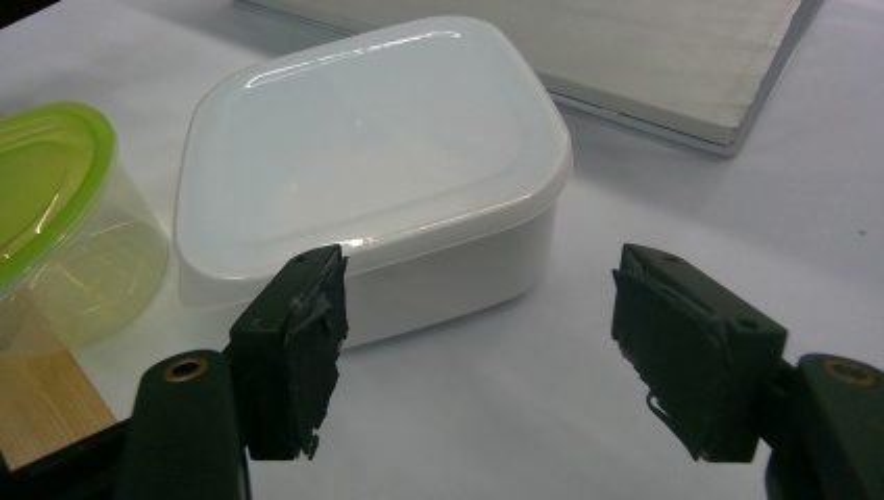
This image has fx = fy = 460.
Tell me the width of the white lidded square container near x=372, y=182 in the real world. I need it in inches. 4.8 inches
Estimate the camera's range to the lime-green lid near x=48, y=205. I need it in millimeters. 157 millimeters
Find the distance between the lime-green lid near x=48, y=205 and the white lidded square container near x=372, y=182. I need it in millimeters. 117 millimeters
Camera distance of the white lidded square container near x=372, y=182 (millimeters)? 139 millimeters
